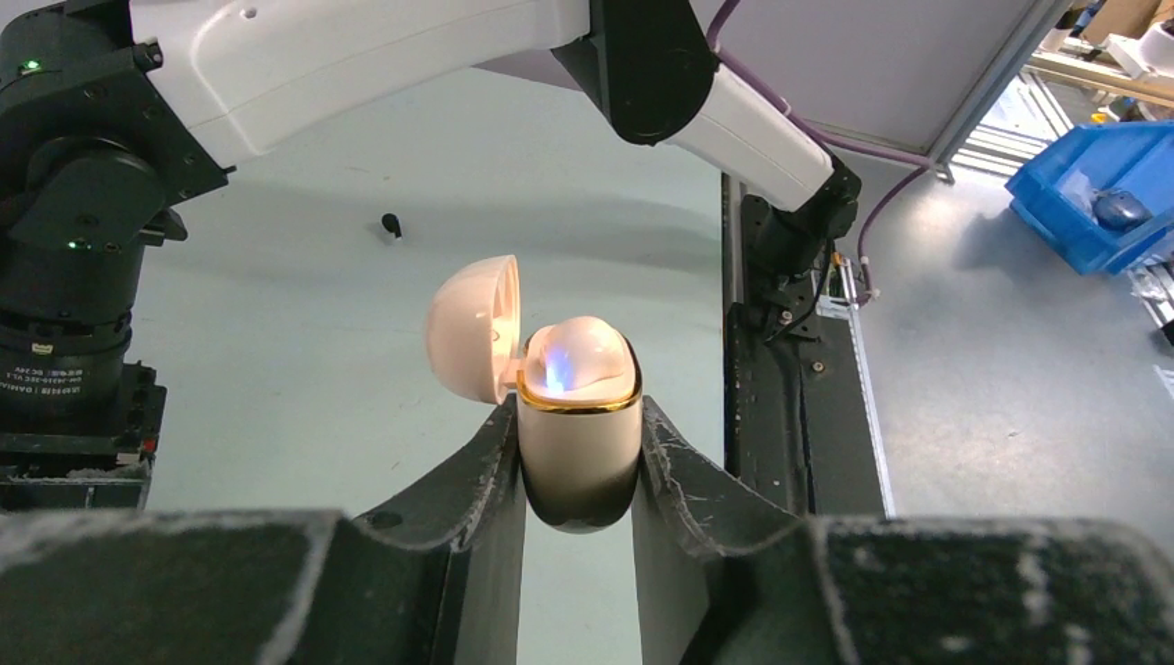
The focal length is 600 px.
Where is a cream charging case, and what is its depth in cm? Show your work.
Location: (579, 450)
Opposite edges: (464, 267), (632, 495)
Span in the image = √((632 − 464)² + (495 − 267)²) = 283 px
Actual span ≈ 5.0 cm
Distance from the camera = focal length × actual span ÷ span in the image = 600 × 5.0 ÷ 283 = 10.6 cm
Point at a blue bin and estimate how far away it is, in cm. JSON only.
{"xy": [1108, 194], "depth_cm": 78.0}
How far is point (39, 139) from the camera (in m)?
0.221
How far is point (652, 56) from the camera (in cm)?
29.3
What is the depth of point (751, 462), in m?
0.471
